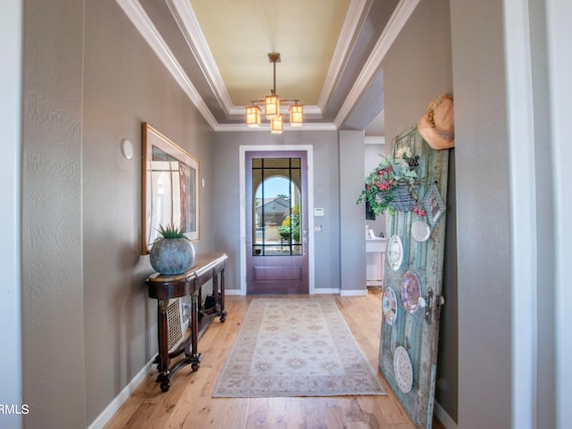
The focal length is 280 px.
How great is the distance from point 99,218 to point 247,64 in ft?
7.63

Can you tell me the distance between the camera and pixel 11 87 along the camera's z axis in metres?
0.92

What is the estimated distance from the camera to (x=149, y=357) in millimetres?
2209

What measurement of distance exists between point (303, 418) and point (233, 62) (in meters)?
3.29

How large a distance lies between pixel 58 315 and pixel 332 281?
13.0 ft

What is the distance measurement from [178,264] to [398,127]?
1976mm

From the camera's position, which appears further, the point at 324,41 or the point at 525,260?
the point at 324,41

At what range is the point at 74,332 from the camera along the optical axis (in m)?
1.18

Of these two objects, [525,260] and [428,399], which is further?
[428,399]

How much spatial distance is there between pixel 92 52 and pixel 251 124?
5.06ft

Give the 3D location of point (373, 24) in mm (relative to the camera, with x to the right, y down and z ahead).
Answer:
(688, -1501, 2194)

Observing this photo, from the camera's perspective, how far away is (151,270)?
226cm

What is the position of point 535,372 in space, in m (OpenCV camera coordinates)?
(0.72, 0.46, 0.82)

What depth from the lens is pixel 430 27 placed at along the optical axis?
171cm

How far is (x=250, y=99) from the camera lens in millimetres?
3963

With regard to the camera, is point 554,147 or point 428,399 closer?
point 554,147

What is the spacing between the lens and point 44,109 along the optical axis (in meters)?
1.02

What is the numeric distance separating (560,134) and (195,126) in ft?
11.5

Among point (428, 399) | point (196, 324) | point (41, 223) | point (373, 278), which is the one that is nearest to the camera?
point (41, 223)

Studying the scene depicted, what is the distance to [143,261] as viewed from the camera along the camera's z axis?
214cm

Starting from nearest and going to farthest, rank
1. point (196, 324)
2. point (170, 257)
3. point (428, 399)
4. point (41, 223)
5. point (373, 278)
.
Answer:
1. point (41, 223)
2. point (428, 399)
3. point (170, 257)
4. point (196, 324)
5. point (373, 278)

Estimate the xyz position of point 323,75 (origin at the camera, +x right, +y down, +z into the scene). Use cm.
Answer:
(45, -168, 335)

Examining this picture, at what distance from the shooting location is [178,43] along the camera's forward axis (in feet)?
7.92
